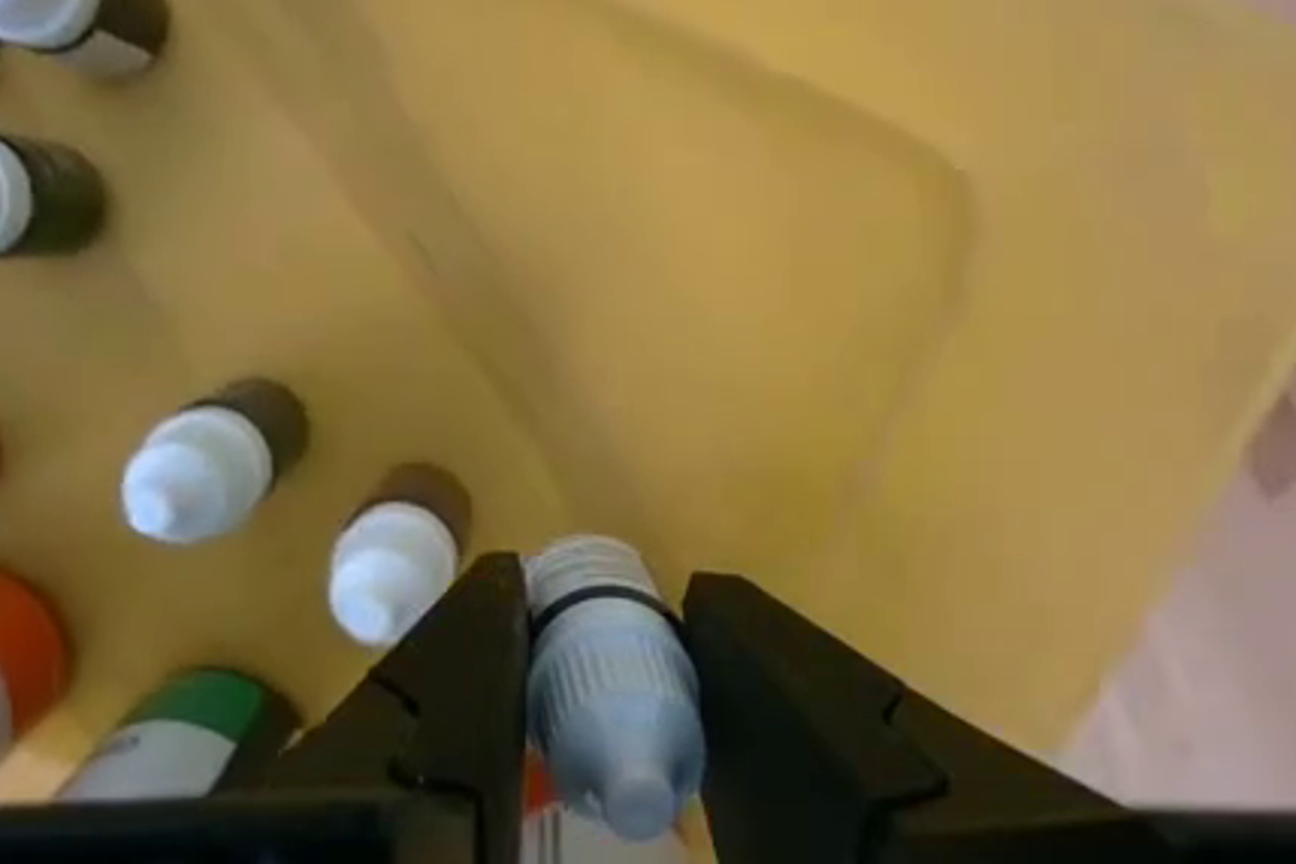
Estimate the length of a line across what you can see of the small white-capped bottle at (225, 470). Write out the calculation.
Real span ~ 1.7 cm
Edge pixels: (169, 420), (259, 501)
Apparent span = sqrt((259 - 169)**2 + (501 - 420)**2) = 121 px
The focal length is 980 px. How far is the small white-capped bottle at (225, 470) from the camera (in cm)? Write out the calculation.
Depth = focal length * real span / apparent span = 980 * 1.7 / 121 = 13.8 cm
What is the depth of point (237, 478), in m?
0.136
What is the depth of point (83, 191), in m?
0.156
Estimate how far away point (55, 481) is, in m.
0.175
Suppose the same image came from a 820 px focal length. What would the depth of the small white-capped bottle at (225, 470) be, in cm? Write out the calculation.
Depth = focal length * real span / apparent span = 820 * 1.7 / 121 = 11.5 cm
